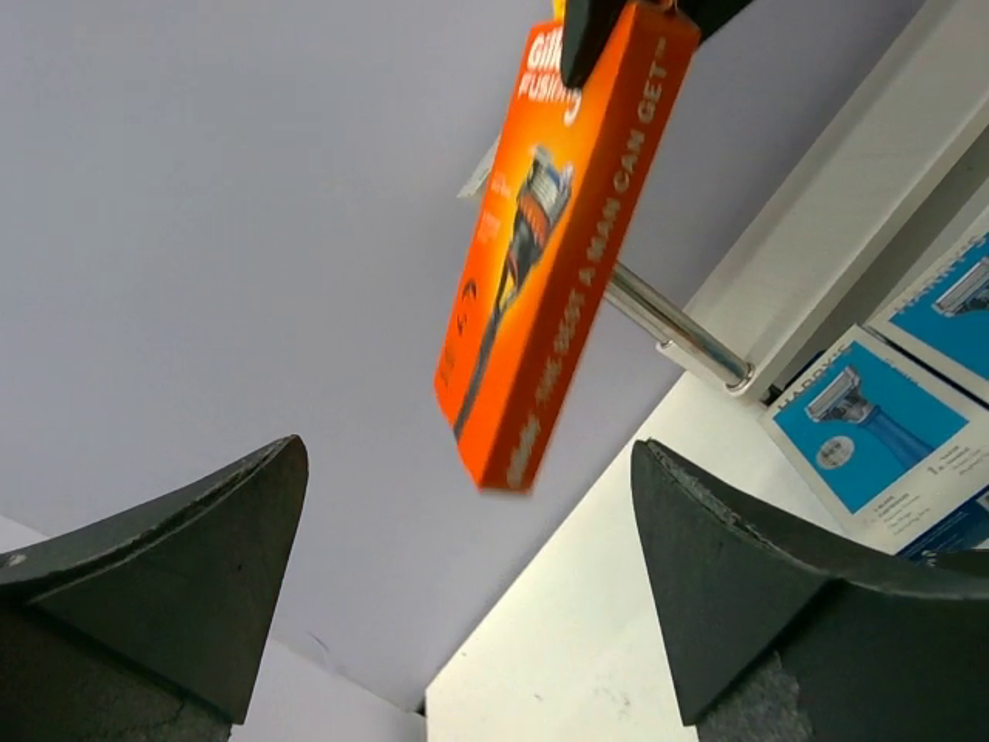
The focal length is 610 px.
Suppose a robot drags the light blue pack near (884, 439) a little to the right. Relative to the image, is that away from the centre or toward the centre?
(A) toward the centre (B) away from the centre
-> B
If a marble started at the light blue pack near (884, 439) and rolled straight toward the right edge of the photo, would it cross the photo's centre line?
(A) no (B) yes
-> A
